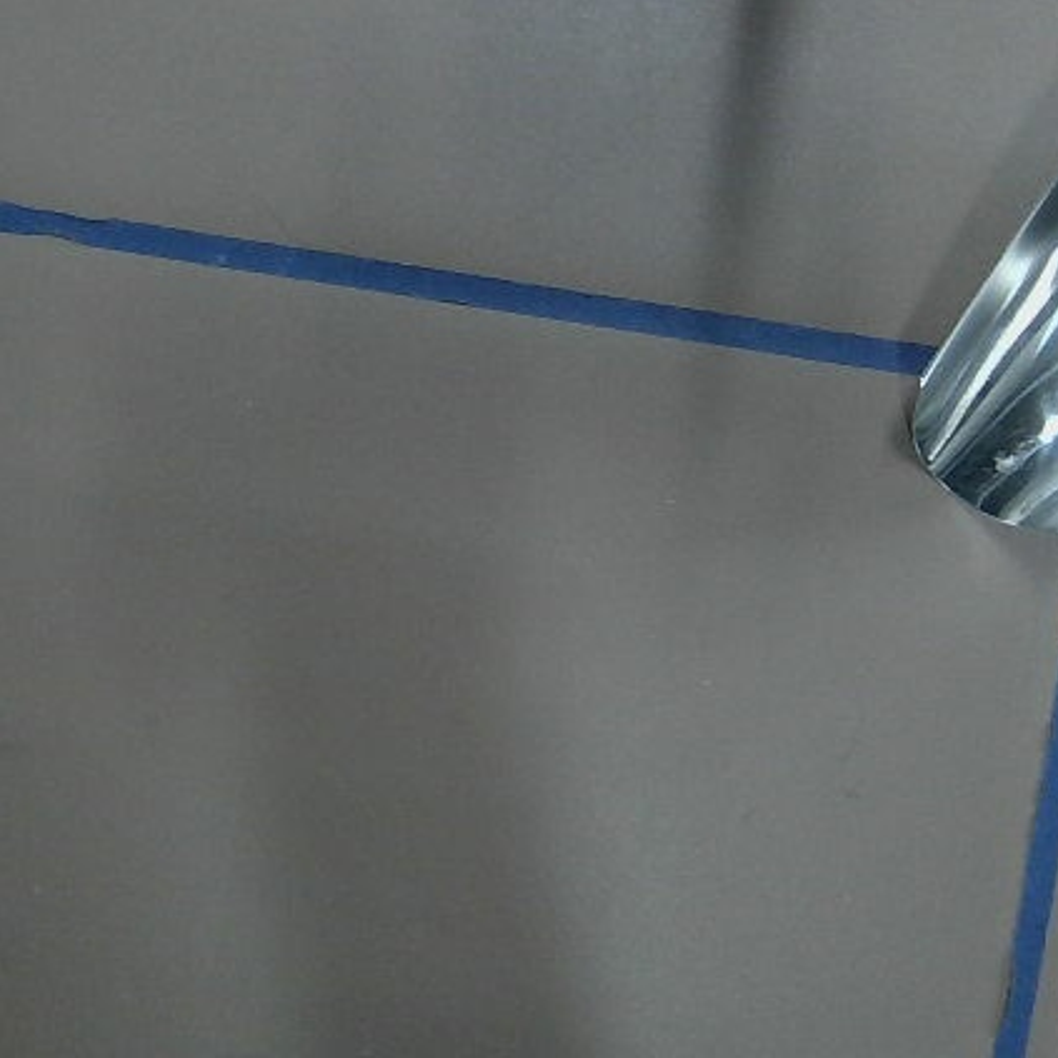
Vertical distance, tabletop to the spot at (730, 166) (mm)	0
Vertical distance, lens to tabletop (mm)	368
